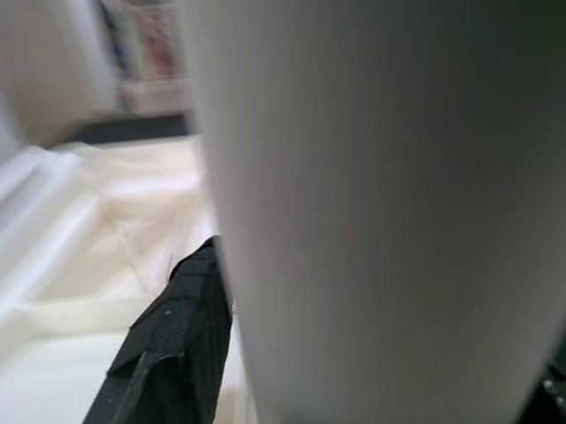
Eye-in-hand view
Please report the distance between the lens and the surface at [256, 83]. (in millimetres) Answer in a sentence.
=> Relative to the camera, the surface at [256, 83] sits at a depth of 46 millimetres.
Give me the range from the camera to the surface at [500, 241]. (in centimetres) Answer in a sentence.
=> The distance from the camera to the surface at [500, 241] is 5 centimetres.
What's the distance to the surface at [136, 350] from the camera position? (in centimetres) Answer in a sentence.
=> The camera sees the surface at [136, 350] at a depth of 6 centimetres.
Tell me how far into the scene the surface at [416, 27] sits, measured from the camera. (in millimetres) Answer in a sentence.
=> The camera sees the surface at [416, 27] at a depth of 38 millimetres.
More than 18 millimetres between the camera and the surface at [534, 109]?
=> Yes.
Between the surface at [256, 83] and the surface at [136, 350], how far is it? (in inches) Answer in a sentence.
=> distance from the surface at [136, 350] to the surface at [256, 83] is roughly 2 inches
